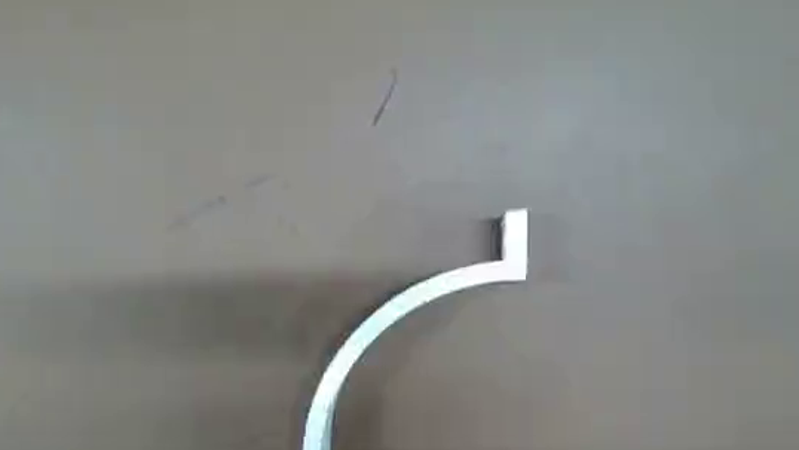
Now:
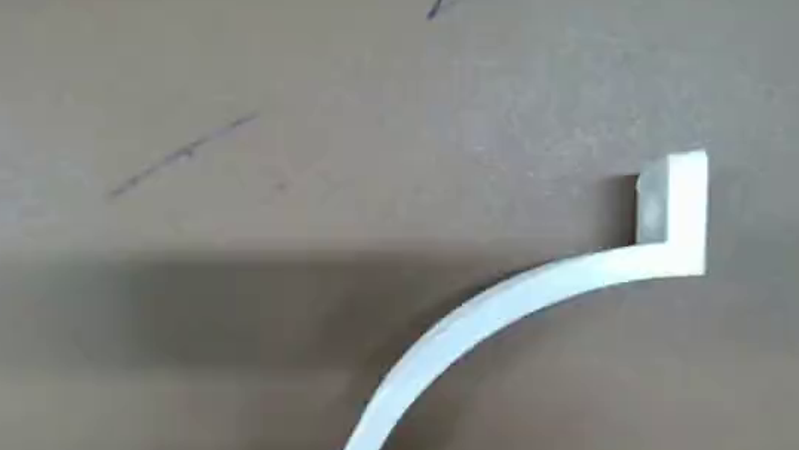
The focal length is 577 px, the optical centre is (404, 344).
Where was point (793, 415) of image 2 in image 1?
[599, 371]
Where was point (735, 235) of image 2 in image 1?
[558, 258]
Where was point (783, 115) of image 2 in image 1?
[583, 186]
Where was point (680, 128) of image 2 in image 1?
[523, 193]
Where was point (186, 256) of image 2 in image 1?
[216, 267]
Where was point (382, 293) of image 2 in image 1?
[341, 292]
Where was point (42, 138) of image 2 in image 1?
[126, 192]
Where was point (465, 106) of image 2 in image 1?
[392, 177]
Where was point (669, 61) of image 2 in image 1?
[514, 153]
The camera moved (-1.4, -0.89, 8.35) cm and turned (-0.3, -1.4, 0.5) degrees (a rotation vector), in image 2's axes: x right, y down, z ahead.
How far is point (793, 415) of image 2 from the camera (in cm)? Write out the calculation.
In image 1: (599, 371)
Lens distortion: small
Corrected for the turn = (599, 371) rotated by (0.3, 1.4, -0.5) degrees = (615, 366)
Shift in x = 615 − 793 = -178 px
Pixels from centre = 615 − 404 = 211 px
Depth = (focal length × move right − pixels from centre × move ahead) ÷ shift = (577 × (-1.4) − 211 × 8.35) ÷ (-178) = (-807.8 − 1761.85) ÷ (-178) = -2569.65 ÷ (-178) = 14.4 cm
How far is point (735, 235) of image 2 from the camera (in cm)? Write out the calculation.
In image 1: (558, 258)
Lens distortion: small
Corrected for the turn = (558, 258) rotated by (0.3, 1.4, -0.5) degrees = (573, 253)
Shift in x = 573 − 735 = -162 px
Pixels from centre = 573 − 404 = 169 px
Depth = (focal length × move right − pixels from centre × move ahead) ÷ shift = (577 × (-1.4) − 169 × 8.35) ÷ (-162) = (-807.8 − 1411.15) ÷ (-162) = -2218.95 ÷ (-162) = 13.7 cm
